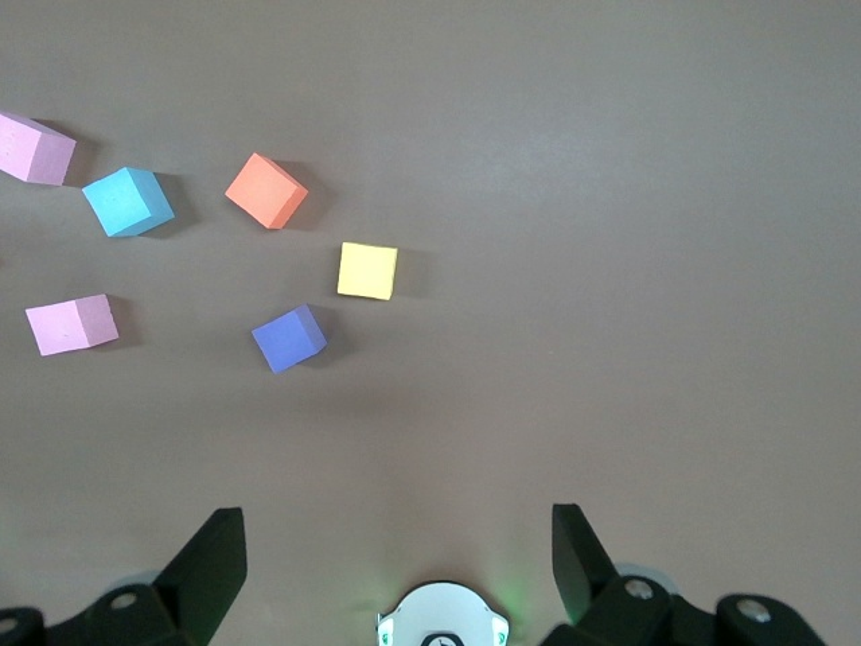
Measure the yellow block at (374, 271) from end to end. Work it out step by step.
Physical size ≈ 6.1 cm
Edges: (340, 267), (393, 274)
Size in pixels = √((393 - 340)² + (274 - 267)²) = 53 px
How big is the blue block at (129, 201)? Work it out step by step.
Physical size ≈ 7.6 cm
Edges: (99, 217), (159, 187)
Size in pixels = √((159 - 99)² + (217 - 187)²) = 67 px
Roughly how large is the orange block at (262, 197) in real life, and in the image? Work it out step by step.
Physical size ≈ 6.5 cm
Edges: (249, 215), (283, 169)
Size in pixels = √((283 - 249)² + (215 - 169)²) = 57 px
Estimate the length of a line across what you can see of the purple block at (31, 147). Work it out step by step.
Physical size ≈ 6.6 cm
Edges: (21, 179), (39, 124)
Size in pixels = √((39 - 21)² + (179 - 124)²) = 58 px
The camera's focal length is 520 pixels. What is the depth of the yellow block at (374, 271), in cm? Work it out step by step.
Depth = focal length × physical size / size in pixels = 520 × 6.1 / 53 = 59.8 cm
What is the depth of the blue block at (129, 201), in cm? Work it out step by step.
Depth = focal length × physical size / size in pixels = 520 × 7.6 / 67 = 59.0 cm
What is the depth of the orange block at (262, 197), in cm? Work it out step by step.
Depth = focal length × physical size / size in pixels = 520 × 6.5 / 57 = 59.3 cm
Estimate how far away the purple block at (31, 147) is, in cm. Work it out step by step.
Depth = focal length × physical size / size in pixels = 520 × 6.6 / 58 = 59.2 cm
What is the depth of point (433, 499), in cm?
72.6
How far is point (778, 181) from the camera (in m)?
0.641
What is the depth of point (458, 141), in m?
0.639
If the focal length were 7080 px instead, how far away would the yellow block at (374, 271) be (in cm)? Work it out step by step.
Depth = focal length × physical size / size in pixels = 7080 × 6.1 / 53 = 814.9 cm
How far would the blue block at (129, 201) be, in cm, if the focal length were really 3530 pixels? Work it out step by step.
Depth = focal length × physical size / size in pixels = 3530 × 7.6 / 67 = 400.4 cm
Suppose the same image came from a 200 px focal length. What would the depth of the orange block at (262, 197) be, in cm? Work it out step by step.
Depth = focal length × physical size / size in pixels = 200 × 6.5 / 57 = 22.8 cm
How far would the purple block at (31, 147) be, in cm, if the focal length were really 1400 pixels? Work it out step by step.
Depth = focal length × physical size / size in pixels = 1400 × 6.6 / 58 = 159.3 cm
